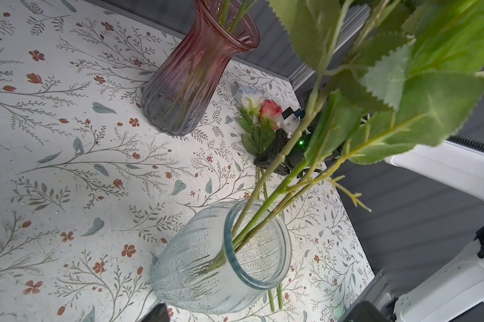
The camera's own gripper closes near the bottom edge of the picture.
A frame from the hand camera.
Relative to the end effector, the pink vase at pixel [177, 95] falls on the left.
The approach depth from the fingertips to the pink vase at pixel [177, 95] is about 0.316 m.
